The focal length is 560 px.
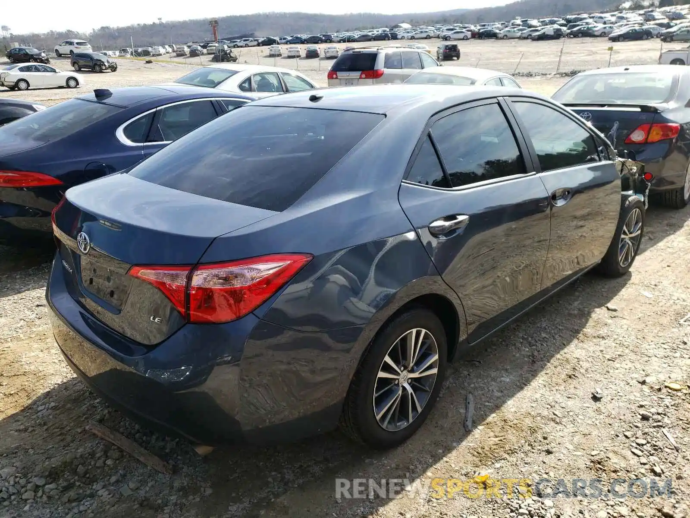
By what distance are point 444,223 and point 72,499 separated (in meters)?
2.12

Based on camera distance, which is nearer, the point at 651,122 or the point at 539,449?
the point at 539,449

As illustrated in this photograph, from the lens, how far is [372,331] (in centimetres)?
239

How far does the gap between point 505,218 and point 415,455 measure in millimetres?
1355

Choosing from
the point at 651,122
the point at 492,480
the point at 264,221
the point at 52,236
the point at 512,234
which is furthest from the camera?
the point at 651,122

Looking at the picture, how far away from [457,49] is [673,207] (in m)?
41.3

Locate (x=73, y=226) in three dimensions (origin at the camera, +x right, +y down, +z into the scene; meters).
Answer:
(-1.23, -0.15, 2.52)

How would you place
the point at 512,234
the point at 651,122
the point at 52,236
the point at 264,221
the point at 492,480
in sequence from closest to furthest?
the point at 264,221, the point at 492,480, the point at 512,234, the point at 52,236, the point at 651,122

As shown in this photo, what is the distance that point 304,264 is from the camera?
85.2 inches

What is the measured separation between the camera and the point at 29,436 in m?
2.91

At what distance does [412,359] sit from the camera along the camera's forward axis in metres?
2.73

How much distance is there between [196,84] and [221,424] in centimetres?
861

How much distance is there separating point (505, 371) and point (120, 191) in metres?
2.50

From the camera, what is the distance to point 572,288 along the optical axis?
4785mm

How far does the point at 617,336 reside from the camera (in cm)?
395

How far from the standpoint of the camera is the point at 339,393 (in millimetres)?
2377

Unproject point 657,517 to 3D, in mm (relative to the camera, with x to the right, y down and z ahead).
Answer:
(1363, 1128, 2428)

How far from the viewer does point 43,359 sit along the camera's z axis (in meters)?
3.64

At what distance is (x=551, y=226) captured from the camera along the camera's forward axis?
350 cm

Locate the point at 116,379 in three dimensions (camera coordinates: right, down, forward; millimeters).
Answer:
(-940, 494, 2287)

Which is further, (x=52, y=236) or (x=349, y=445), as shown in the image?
(x=52, y=236)

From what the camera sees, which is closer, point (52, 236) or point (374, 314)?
point (374, 314)

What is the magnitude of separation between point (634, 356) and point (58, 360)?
3786 millimetres
